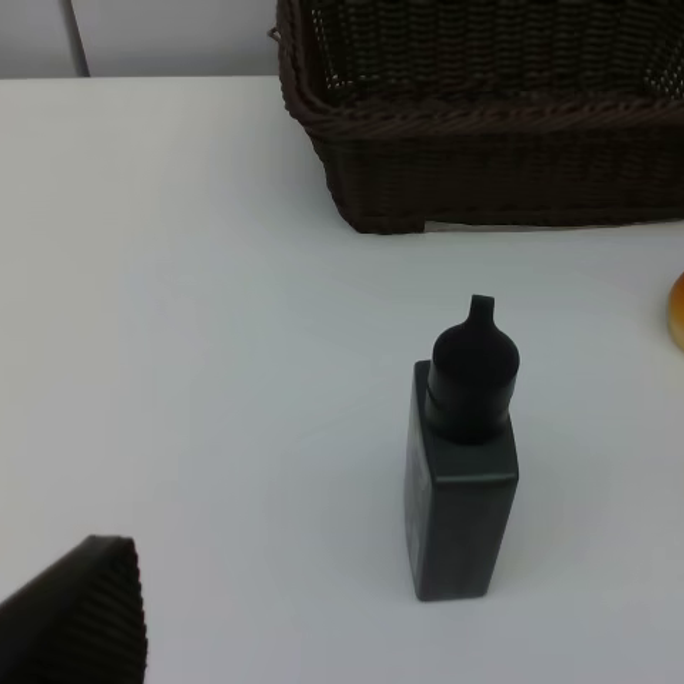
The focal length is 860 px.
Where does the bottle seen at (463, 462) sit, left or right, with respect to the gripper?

Right

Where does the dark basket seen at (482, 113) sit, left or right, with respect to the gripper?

Right

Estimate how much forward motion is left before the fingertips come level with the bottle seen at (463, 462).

Approximately 15.4 cm

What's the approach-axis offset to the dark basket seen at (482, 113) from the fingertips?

Approximately 36.2 cm

